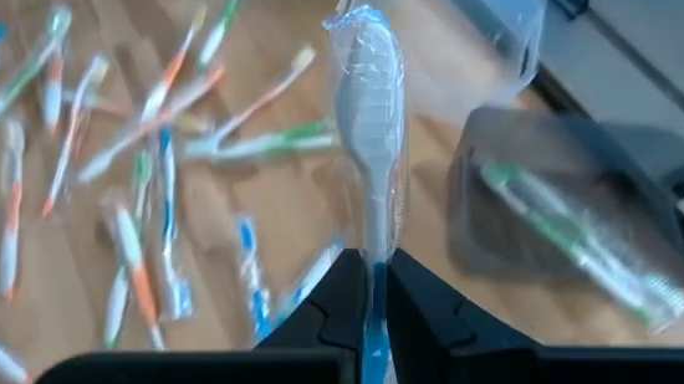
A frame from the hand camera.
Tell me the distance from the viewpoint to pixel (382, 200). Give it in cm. 10 centimetres
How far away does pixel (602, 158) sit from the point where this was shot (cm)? 38 centimetres
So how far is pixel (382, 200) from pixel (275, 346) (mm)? 51 millimetres
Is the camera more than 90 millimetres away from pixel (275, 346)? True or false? false
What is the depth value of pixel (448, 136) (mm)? 433 millimetres
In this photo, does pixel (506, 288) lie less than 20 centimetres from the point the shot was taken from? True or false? false
